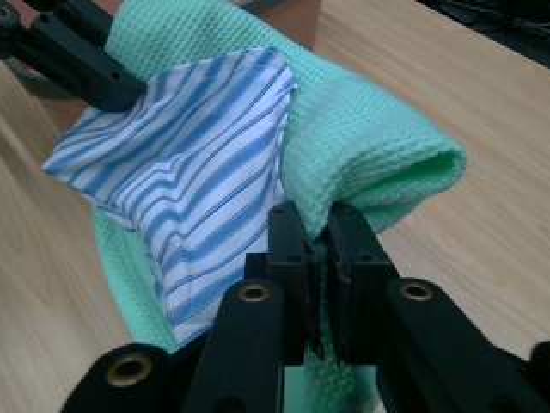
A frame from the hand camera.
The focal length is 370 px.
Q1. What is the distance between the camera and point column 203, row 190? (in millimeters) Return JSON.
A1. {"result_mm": 134}

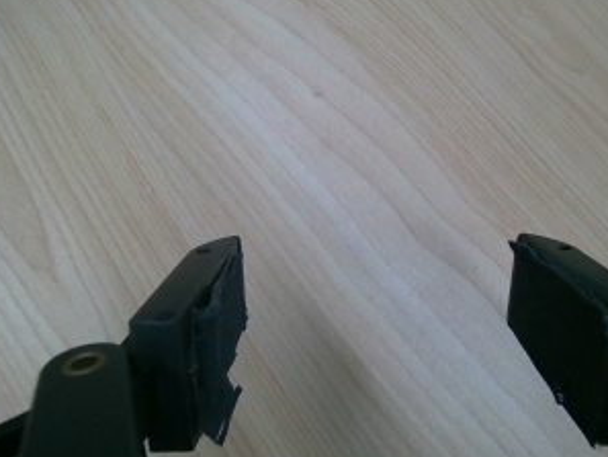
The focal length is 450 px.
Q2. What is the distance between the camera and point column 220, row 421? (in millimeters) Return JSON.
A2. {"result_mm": 83}

